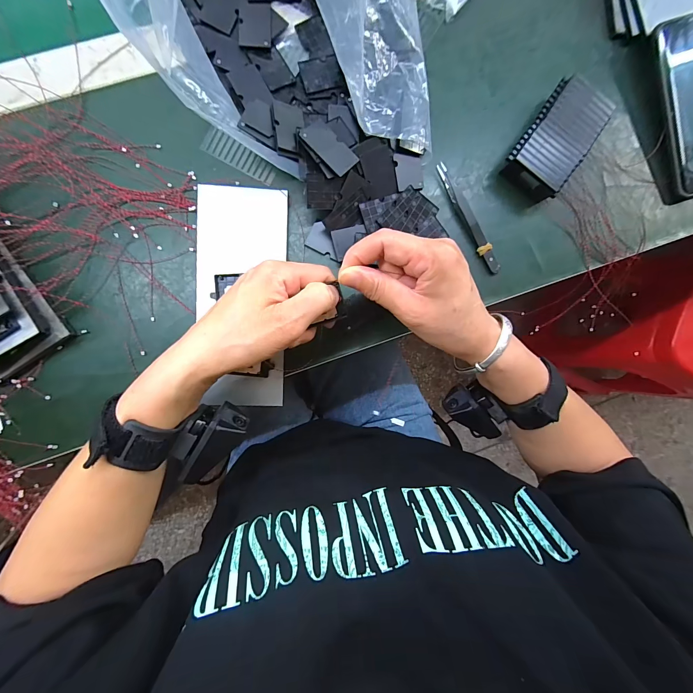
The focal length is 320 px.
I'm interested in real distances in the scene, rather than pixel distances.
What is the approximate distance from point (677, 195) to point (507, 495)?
13.91 inches

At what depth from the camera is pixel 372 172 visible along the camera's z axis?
29.3cm

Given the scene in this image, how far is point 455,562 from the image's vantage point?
21.4cm

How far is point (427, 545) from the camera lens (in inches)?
8.77

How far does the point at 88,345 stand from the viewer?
11.41 inches

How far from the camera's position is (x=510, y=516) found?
0.263m

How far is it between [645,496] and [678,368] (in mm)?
632

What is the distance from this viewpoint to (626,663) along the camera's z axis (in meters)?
0.163

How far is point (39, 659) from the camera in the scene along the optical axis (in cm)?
18.1

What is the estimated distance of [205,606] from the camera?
8.17 inches

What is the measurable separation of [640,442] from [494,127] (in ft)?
4.428

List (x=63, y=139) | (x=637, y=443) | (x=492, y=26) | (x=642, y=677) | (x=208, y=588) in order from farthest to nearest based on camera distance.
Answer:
1. (x=637, y=443)
2. (x=492, y=26)
3. (x=63, y=139)
4. (x=208, y=588)
5. (x=642, y=677)

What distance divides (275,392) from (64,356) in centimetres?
19.3

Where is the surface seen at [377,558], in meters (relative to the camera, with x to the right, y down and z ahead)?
(0.023, 0.157, 0.234)

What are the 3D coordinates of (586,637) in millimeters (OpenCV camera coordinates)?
(131, 158, 172)

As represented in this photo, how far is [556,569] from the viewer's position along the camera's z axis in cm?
20.6

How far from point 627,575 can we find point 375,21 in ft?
1.458

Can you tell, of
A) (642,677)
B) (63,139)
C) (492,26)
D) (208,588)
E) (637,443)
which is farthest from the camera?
(637,443)

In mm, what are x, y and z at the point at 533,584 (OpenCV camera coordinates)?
(116, 149, 197)

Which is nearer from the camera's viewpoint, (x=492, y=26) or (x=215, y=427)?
(x=215, y=427)

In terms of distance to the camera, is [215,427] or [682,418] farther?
[682,418]

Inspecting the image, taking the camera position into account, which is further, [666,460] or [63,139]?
[666,460]

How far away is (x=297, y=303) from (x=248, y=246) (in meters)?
0.118
